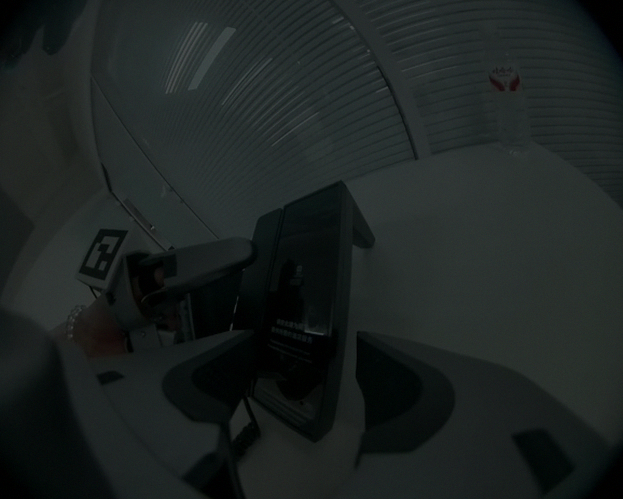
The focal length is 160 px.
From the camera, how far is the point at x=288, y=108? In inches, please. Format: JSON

{"value_in": 14.7}

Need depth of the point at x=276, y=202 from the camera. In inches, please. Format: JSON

{"value_in": 24.9}

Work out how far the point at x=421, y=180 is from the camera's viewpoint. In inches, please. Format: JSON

{"value_in": 10.6}

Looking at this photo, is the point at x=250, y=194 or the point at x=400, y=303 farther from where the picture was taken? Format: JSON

{"value": "point at x=250, y=194"}

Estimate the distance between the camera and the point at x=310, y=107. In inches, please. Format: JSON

{"value_in": 14.0}

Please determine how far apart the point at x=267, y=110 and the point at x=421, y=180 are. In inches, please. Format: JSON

{"value_in": 17.8}

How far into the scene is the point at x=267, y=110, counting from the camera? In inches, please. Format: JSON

{"value_in": 15.3}

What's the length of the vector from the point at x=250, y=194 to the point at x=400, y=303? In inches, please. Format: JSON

{"value_in": 26.2}

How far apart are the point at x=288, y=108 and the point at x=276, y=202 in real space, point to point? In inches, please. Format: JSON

{"value_in": 13.3}

